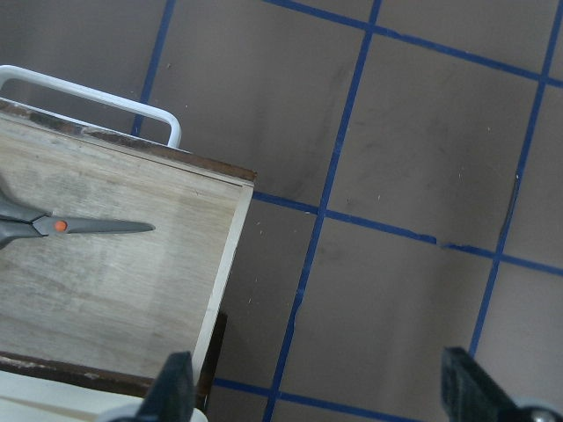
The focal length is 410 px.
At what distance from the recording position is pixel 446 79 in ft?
1.701

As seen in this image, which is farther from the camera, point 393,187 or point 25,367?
point 393,187

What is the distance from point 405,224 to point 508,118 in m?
0.192

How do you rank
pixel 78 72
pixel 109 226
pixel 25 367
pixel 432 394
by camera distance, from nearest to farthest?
pixel 25 367 → pixel 109 226 → pixel 78 72 → pixel 432 394

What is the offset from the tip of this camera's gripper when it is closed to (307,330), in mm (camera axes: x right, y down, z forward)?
(19, 90, 354)

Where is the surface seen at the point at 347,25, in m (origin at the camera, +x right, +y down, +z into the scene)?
(0.081, -0.233, 0.507)

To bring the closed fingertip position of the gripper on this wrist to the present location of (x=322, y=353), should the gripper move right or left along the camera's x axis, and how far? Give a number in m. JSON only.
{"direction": "right", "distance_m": 0.038}

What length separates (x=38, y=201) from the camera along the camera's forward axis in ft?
1.219

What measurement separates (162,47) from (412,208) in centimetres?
36.7

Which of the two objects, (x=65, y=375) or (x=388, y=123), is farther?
(x=388, y=123)

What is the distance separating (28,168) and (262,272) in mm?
273

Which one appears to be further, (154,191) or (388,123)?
(388,123)

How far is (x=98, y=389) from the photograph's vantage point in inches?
11.34

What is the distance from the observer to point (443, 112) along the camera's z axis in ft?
1.703

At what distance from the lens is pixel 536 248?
1.751 feet

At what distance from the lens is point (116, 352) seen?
1.213 ft

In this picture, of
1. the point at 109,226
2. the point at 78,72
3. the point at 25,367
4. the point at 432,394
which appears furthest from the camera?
the point at 432,394

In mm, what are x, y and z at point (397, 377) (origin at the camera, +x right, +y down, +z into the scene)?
(147, 212, 525)

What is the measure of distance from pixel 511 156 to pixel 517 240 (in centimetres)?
10.9

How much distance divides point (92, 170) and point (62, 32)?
0.722ft

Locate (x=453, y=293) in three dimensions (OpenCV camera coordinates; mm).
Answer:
(220, 104, 527)

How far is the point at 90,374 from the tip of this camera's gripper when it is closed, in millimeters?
206

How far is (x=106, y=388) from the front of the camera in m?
0.288

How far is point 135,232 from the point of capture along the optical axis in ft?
1.237

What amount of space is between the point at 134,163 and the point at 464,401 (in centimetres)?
30.2

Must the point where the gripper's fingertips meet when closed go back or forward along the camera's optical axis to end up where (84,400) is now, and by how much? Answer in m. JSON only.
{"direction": "forward", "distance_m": 0.114}

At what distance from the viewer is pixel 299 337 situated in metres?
0.514
